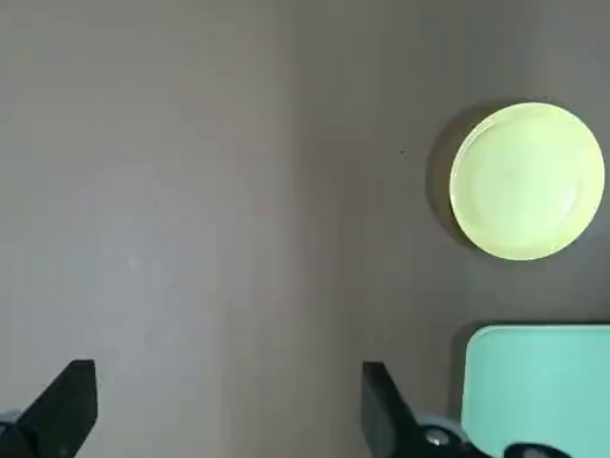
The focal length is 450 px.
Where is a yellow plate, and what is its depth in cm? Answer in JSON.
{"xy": [526, 178], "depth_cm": 54.3}
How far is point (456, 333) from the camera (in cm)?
56.8
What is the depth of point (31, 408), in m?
0.110
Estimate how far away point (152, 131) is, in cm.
53.1
